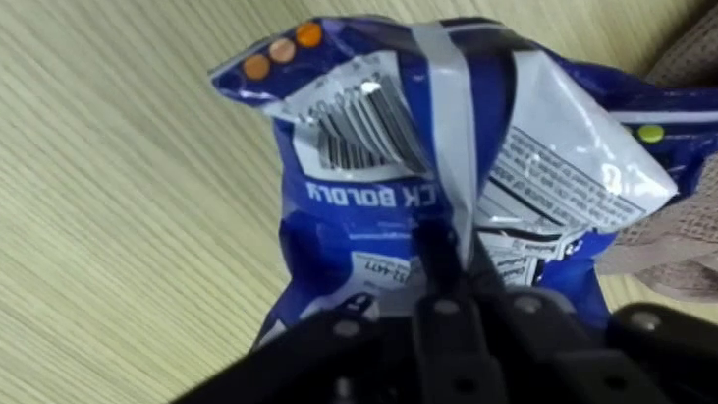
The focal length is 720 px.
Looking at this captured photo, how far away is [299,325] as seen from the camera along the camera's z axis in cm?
12.0

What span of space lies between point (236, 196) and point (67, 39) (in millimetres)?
100

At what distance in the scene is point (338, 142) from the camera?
0.506 feet

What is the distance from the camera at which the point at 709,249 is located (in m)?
0.342

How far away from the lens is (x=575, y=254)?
0.536 feet

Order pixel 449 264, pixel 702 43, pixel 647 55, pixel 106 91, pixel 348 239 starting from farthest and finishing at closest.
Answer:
1. pixel 647 55
2. pixel 702 43
3. pixel 106 91
4. pixel 348 239
5. pixel 449 264

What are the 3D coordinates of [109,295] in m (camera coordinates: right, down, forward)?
(-0.121, 0.045, 0.342)

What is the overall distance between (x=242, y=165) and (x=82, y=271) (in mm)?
93

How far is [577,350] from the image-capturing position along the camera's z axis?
108mm

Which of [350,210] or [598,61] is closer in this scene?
[350,210]

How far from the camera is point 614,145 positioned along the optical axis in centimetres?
15.1

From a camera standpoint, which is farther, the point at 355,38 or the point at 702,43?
the point at 702,43

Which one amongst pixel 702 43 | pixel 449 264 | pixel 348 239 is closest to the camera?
pixel 449 264

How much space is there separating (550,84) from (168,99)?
0.617ft

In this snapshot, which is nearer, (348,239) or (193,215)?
(348,239)

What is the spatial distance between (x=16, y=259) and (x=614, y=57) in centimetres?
28.6

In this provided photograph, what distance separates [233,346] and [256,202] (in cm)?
9.4

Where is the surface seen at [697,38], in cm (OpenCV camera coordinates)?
(14.1, -6.8, 30.9)

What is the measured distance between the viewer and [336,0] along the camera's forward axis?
28.4 cm

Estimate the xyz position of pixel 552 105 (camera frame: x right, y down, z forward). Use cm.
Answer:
(3.9, -1.9, 14.7)

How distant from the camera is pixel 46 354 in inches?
13.94

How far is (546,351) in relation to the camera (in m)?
0.110

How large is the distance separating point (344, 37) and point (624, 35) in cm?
21.4
